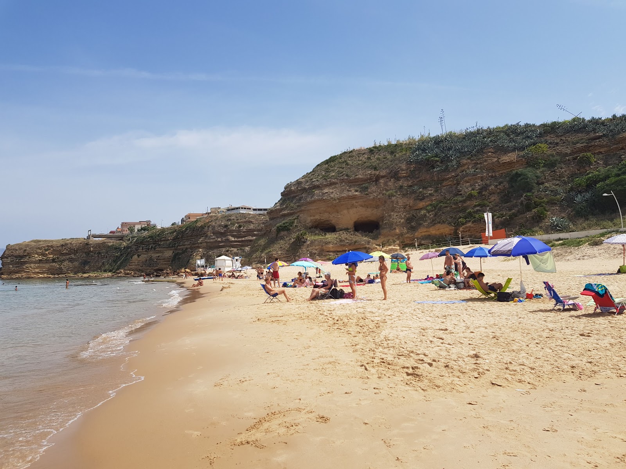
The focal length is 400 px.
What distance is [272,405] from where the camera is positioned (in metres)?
4.14

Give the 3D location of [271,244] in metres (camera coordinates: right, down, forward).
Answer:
(-4.68, 1.09, 45.22)

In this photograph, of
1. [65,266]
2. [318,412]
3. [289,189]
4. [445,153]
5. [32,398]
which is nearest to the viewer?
[318,412]

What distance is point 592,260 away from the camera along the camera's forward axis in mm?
17812

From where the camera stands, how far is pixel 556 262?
19.2 meters

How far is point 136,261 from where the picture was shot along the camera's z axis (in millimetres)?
61812

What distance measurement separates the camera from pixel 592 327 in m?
6.06

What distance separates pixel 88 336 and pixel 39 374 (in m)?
3.82

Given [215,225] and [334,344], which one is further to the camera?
[215,225]

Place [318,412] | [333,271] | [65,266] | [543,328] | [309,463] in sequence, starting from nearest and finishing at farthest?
[309,463] → [318,412] → [543,328] → [333,271] → [65,266]

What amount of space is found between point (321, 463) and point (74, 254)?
258 ft

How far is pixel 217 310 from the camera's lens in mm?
13258

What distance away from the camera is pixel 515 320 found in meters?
7.08

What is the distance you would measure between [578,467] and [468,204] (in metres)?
35.7

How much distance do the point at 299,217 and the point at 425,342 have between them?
127ft

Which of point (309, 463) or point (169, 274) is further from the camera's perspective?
point (169, 274)

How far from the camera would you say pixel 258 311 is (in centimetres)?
1152

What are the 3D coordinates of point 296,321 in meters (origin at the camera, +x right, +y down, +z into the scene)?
(-0.38, 1.98, 9.12)

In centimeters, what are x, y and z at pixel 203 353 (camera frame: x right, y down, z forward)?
(-190, 207, 689)

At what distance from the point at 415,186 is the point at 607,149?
52.6 feet

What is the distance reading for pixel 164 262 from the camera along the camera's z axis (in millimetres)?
59656

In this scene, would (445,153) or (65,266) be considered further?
(65,266)

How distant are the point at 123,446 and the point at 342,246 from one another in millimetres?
35353
